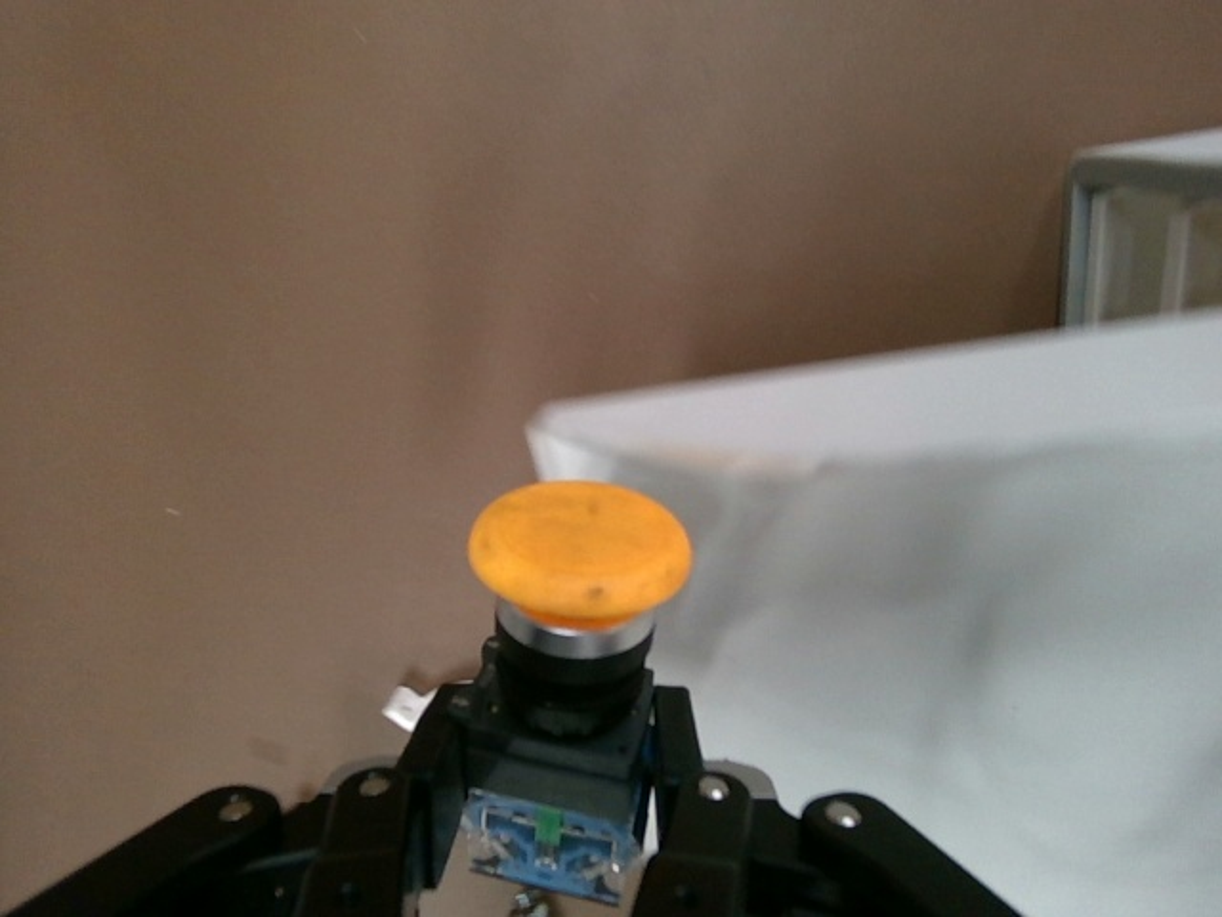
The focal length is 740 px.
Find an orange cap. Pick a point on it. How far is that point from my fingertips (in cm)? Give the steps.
Where the fingertips would meet: pixel (567, 730), depth ≈ 16.4 cm
Orange cap: pixel (583, 553), depth ≈ 12.3 cm
Forward = object depth − fingertip depth = 12.3 − 16.4 = -4.1 cm
Right of the fingertips ≈ 0.5 cm
Down from the fingertips ≈ -4.5 cm
Total distance = √(forward² + right² + down²) = √((-4.1)² + 0.5² + (-4.5)²) = 6.1 cm
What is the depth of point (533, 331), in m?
0.401
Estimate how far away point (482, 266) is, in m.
0.390
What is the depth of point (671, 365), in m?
0.398
